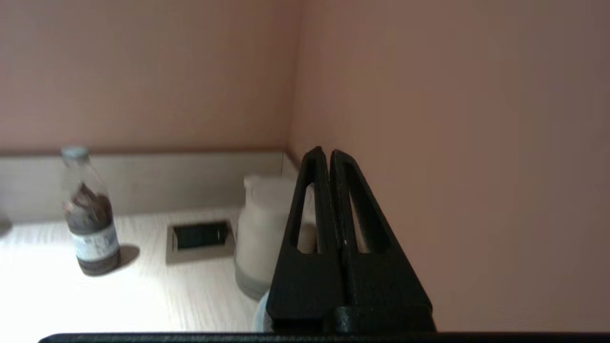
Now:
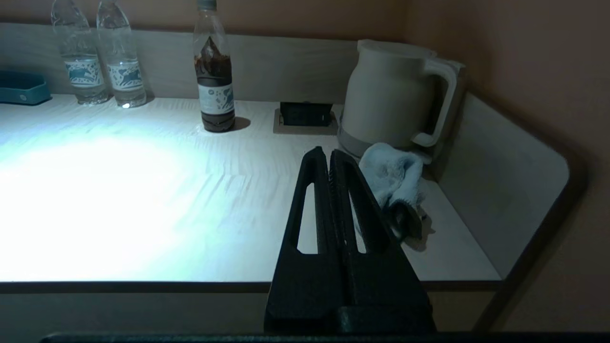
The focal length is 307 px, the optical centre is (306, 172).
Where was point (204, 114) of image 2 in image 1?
[81, 261]
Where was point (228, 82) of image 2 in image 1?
[109, 222]
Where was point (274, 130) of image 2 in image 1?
[167, 261]
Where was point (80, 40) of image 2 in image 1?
out of view
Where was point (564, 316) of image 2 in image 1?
out of view
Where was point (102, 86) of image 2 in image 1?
out of view
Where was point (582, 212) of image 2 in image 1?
out of view
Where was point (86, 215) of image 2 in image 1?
out of view
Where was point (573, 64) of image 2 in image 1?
[410, 255]
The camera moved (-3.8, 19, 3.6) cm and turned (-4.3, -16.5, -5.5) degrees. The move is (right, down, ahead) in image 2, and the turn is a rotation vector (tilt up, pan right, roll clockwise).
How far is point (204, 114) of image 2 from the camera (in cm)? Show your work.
Same point in image 1: (81, 261)
Lens distortion: small
Corrected for the turn = (81, 261) rotated by (4.3, 16.5, 5.5) degrees = (193, 211)
Parallax in y = 211 - 114 = 97 px
Pixels from centre = 211 - 172 = 39 px
Depth = (focal length * move down - pixels from centre * move ahead) / parallax = (307 * 19 - 39 * 3.6) / 97 = (5833 - 140.4) / 97 = 5692.6 / 97 = 58.7 cm
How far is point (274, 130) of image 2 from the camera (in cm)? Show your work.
Same point in image 1: (167, 261)
Lens distortion: small
Corrected for the turn = (167, 261) rotated by (4.3, 16.5, 5.5) degrees = (259, 222)
Parallax in y = 222 - 130 = 92 px
Pixels from centre = 222 - 172 = 50 px
Depth = (focal length * move down - pixels from centre * move ahead) / parallax = (307 * 19 - 50 * 3.6) / 92 = (5833 - 180) / 92 = 5653 / 92 = 61.4 cm
